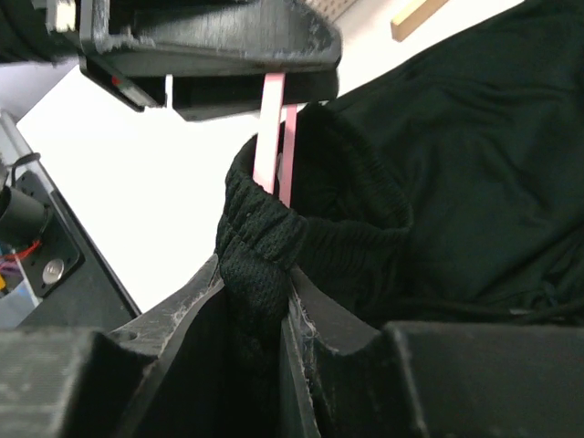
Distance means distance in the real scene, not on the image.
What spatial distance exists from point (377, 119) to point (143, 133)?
0.965ft

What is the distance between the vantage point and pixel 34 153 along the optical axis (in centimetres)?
51.7

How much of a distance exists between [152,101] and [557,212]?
0.935ft

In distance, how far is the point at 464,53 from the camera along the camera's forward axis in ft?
1.289

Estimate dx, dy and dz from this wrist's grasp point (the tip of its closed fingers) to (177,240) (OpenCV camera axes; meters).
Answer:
(-0.106, 0.005, 0.257)

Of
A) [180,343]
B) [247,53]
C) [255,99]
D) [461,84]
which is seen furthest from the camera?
[461,84]

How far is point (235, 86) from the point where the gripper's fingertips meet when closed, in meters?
0.081

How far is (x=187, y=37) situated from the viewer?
0.432 ft

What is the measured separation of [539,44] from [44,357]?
45.1 cm

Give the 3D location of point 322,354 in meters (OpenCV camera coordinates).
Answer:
(0.005, 0.021, 0.061)

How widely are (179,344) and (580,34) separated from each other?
0.440m

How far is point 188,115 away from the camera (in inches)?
7.45

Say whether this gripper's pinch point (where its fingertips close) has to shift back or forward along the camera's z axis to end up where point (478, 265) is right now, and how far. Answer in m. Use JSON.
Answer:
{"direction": "forward", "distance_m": 0.148}

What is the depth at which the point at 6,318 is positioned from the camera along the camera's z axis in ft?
1.405

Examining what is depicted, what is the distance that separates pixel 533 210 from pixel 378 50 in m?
0.233

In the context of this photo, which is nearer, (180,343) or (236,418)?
(180,343)

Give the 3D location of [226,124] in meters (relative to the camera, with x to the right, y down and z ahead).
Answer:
(-0.076, -0.110, 0.453)

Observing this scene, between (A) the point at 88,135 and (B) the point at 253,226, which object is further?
(A) the point at 88,135

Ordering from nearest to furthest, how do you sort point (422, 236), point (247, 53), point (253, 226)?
1. point (253, 226)
2. point (247, 53)
3. point (422, 236)

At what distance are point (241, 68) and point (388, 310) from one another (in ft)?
0.671

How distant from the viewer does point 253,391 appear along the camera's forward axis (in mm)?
109

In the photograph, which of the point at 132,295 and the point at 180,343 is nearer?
the point at 180,343

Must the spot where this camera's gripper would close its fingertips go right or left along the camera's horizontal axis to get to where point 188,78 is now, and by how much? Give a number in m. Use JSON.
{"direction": "left", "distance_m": 0.032}

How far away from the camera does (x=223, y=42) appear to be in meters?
0.133

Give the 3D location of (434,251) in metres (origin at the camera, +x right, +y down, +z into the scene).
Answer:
(0.110, 0.025, 0.316)

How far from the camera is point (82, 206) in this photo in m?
0.472

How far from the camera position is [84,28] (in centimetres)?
12.1
